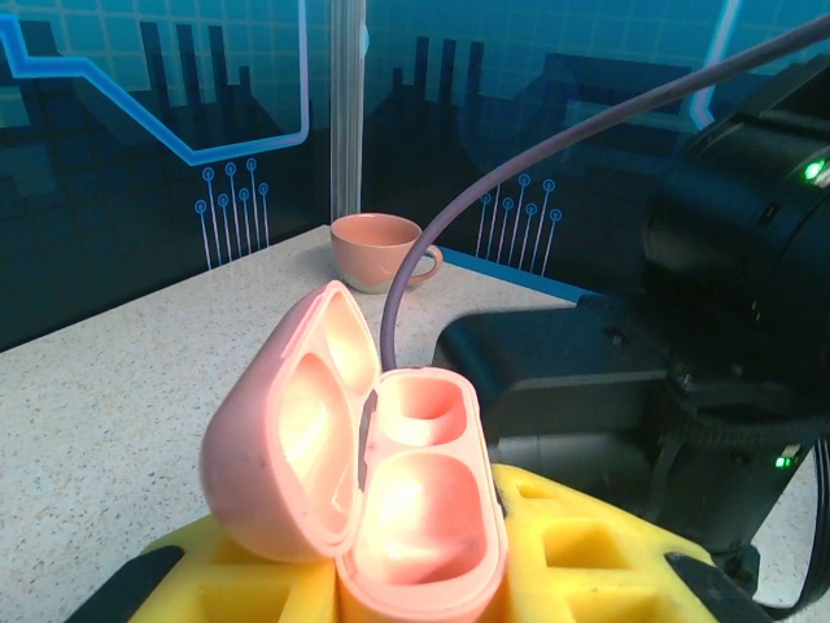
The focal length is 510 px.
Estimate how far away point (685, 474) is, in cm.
14.9
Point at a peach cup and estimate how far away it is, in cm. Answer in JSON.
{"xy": [375, 249], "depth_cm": 60.1}
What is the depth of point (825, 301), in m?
0.112
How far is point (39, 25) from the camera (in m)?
0.455
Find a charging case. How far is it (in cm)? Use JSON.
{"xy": [389, 506], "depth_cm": 7.0}
